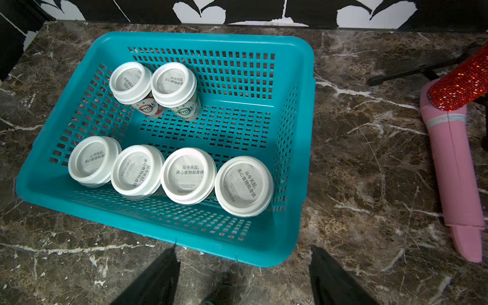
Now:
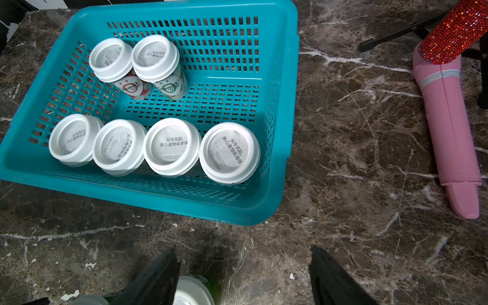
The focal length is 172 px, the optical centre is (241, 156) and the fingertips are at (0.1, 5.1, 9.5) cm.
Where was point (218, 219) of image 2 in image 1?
[236, 258]
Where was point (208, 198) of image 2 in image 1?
[222, 231]
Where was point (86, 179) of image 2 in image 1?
[101, 205]
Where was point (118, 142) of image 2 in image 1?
[135, 166]
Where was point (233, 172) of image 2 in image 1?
[248, 207]
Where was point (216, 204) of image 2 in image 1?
[233, 243]
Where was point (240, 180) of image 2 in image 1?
[253, 213]
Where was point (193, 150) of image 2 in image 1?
[209, 180]
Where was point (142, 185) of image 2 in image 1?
[158, 212]
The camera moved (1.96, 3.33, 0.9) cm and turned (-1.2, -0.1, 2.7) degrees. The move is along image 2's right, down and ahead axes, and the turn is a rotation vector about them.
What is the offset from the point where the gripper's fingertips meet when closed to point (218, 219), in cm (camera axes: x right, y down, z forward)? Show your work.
In image 1: (236, 258)
Lens distortion: small
With the camera's turn undone = (236, 258) rotated by (1.2, 0.1, -2.7) degrees = (241, 253)
Shift in y = 253 - 219 = 34 px
Pixels from centre = 253 - 156 = 97 px
Depth = (focal length * move down - pixels from centre * move ahead) / shift = (172 * 3.33 - 97 * 0.9) / 34 = (572.76 - 87.3) / 34 = 485.46 / 34 = 14.3 cm
Right of the camera ~ -1.9 cm
Down from the camera ~ 4.9 cm
Offset = (right, down, depth) - fingertips = (-1.9, 4.9, 14.3) - (0.1, 5.1, 9.5) = (-2.0, -0.2, 4.8) cm
Between the fingers? no
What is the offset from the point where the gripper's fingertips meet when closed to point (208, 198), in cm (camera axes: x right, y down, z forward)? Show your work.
In image 1: (222, 231)
Lens distortion: small
With the camera's turn undone = (222, 231) rotated by (1.2, 0.1, -2.7) degrees = (226, 228)
Shift in y = 228 - 198 = 30 px
Pixels from centre = 228 - 156 = 72 px
Depth = (focal length * move down - pixels from centre * move ahead) / shift = (172 * 3.33 - 72 * 0.9) / 30 = (572.76 - 64.8) / 30 = 507.96 / 30 = 16.9 cm
Right of the camera ~ -3.3 cm
Down from the camera ~ 3.8 cm
Offset = (right, down, depth) - fingertips = (-3.3, 3.8, 16.9) - (0.1, 5.1, 9.5) = (-3.4, -1.3, 7.4) cm
Between the fingers? no
